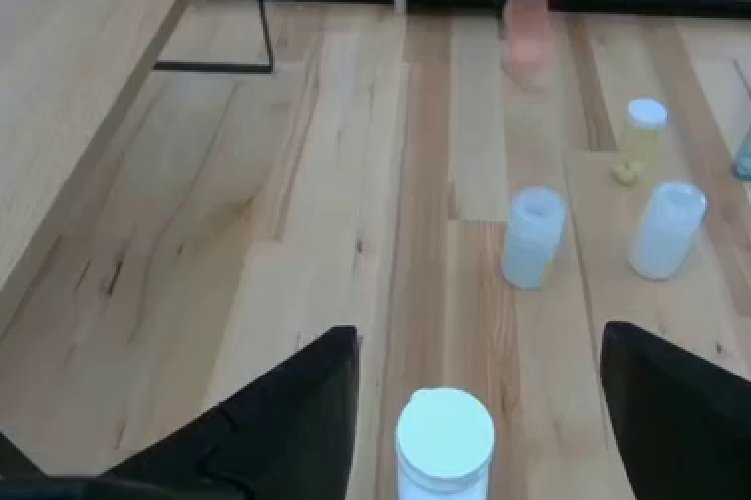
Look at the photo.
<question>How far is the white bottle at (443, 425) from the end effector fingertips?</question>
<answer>15.9 cm.</answer>
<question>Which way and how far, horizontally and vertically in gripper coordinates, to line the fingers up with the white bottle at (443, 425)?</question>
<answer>Left: 0.2 cm; down: 10.2 cm.</answer>
